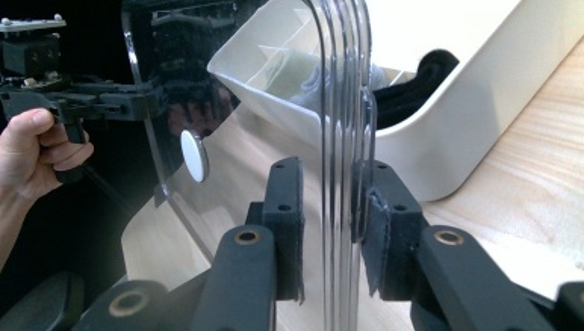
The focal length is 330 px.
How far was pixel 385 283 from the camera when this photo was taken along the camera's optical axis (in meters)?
0.079

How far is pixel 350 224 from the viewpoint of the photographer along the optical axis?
88 millimetres

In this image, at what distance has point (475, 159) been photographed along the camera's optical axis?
18.6 centimetres

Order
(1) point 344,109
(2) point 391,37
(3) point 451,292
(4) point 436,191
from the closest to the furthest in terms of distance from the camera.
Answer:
(3) point 451,292 → (1) point 344,109 → (4) point 436,191 → (2) point 391,37

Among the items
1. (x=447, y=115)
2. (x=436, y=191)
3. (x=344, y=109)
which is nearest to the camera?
(x=344, y=109)

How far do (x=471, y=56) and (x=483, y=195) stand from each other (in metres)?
0.080

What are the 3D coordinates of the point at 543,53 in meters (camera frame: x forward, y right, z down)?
(0.181, 0.143, -0.063)

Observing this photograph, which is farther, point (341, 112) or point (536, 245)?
point (536, 245)

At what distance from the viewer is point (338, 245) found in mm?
90

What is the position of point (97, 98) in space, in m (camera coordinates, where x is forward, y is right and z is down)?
(0.306, -0.180, -0.062)

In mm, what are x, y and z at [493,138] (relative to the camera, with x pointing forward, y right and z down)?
(189, 118, -16)

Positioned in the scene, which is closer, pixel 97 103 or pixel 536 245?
pixel 536 245

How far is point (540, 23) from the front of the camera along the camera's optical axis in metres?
0.167

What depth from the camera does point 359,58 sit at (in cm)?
7.5

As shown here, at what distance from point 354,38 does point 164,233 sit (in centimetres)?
33.3

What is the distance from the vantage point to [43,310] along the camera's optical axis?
29.8 centimetres

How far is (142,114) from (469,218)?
0.925 feet

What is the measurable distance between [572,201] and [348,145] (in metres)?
0.144

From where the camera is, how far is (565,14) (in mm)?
178

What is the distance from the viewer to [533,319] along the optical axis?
4.8 centimetres

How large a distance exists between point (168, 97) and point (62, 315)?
210mm

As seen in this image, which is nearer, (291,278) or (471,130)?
(291,278)

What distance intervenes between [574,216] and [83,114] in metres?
0.363
